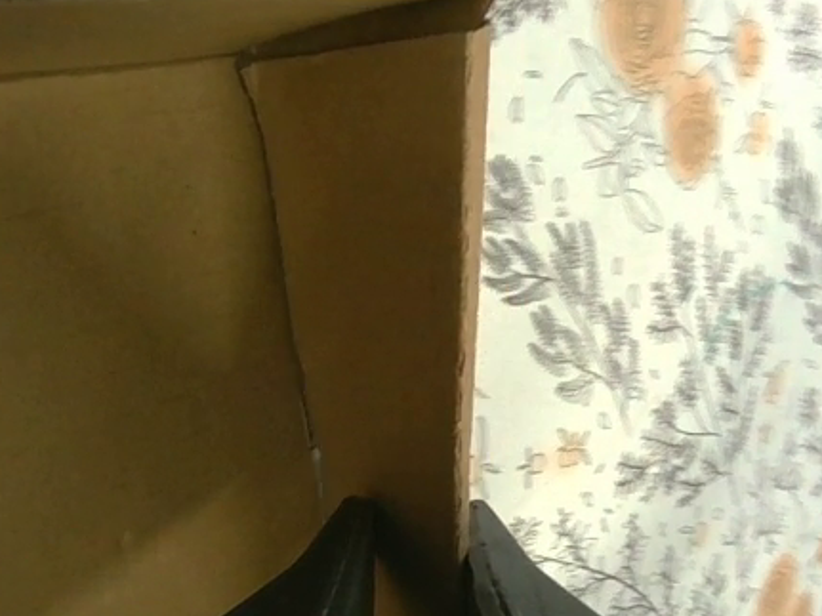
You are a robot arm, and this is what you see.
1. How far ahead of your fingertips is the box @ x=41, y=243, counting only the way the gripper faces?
0.012 metres
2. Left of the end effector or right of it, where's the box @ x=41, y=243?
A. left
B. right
A
